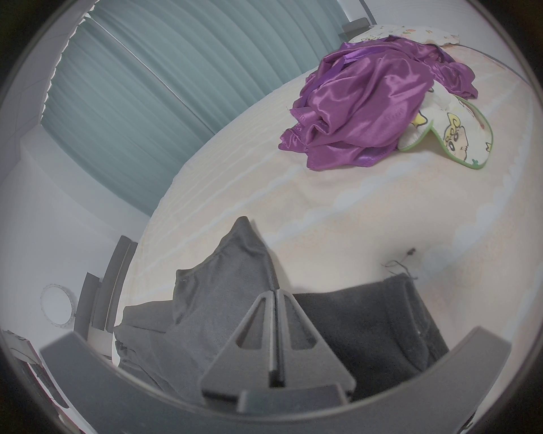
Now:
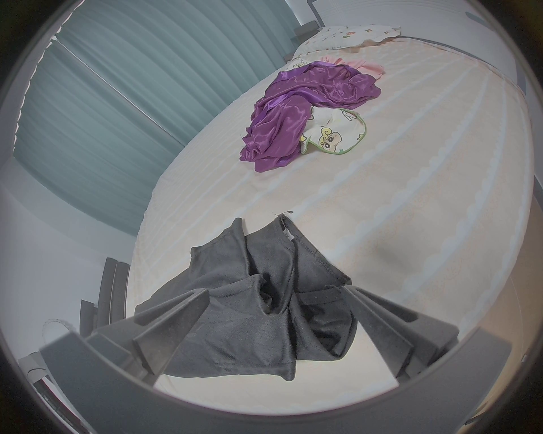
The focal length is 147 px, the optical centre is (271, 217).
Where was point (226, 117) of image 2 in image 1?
[263, 105]
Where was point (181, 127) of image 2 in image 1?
[214, 115]
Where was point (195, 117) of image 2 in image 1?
[230, 106]
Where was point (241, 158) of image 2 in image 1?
[281, 146]
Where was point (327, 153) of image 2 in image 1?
[451, 161]
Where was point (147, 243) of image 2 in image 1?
[152, 235]
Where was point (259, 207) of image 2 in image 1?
[313, 245]
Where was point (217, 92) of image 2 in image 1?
[255, 82]
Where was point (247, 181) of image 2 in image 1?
[290, 183]
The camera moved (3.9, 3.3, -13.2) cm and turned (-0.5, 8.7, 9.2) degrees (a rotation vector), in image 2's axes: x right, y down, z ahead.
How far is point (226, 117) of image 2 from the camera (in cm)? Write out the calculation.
Match in image 1: (263, 105)
Lens distortion: too large to triangulate
Estimated depth ≈ 73.1 cm
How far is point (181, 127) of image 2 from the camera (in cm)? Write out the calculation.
Match in image 1: (214, 115)
Lens distortion: too large to triangulate
Estimated depth ≈ 114.8 cm
